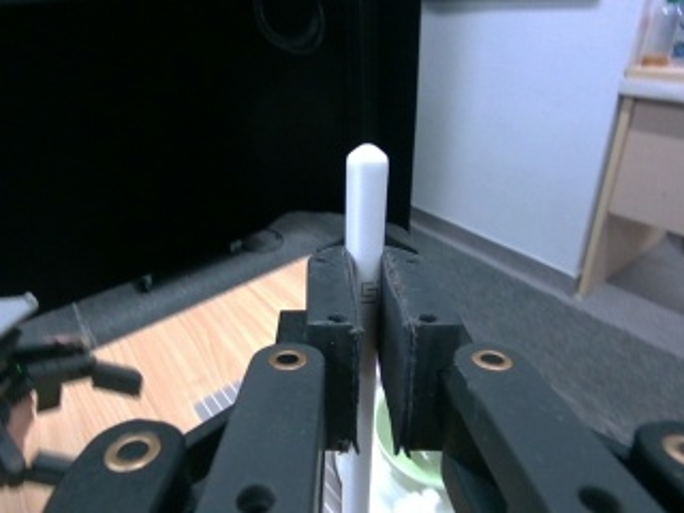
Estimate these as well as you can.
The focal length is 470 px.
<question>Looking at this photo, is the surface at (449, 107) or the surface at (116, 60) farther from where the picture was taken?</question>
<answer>the surface at (449, 107)</answer>
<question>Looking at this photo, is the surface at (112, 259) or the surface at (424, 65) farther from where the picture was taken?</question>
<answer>the surface at (424, 65)</answer>
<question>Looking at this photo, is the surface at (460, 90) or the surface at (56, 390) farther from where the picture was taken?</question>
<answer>the surface at (460, 90)</answer>
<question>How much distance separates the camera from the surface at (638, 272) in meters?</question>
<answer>1.67 meters</answer>
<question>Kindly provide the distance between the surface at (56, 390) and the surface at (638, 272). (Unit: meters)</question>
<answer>1.83 meters</answer>
